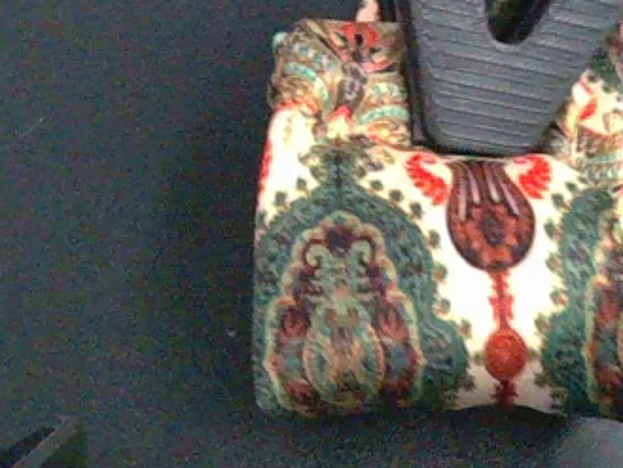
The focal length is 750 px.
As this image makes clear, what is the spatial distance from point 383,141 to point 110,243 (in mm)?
53

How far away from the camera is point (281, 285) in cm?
9.1

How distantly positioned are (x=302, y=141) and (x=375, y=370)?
3.1 centimetres

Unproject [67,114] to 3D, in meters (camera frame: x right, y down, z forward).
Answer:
(-0.045, -0.022, 0.141)

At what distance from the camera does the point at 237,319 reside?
4.66 inches

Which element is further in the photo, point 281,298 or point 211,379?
point 211,379

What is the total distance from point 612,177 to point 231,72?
7.9cm

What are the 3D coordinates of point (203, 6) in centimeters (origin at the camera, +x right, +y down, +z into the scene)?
(-2.3, -4.8, 15.8)

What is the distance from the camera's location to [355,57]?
0.101 metres

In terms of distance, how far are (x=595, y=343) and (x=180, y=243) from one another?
0.069 m

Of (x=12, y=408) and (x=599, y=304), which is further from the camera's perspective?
(x=12, y=408)

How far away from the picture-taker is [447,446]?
0.351 feet

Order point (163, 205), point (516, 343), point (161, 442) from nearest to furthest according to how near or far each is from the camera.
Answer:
point (516, 343) < point (161, 442) < point (163, 205)

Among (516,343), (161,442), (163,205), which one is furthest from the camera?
(163,205)

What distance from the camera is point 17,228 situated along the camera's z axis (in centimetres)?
12.8

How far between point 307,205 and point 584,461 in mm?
55

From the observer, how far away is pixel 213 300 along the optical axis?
120mm

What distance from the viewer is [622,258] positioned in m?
0.090

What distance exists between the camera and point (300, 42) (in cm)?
10.1

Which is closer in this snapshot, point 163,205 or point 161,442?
point 161,442

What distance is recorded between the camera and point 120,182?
0.436ft

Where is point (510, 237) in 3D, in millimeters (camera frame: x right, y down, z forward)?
(25, 0, 91)
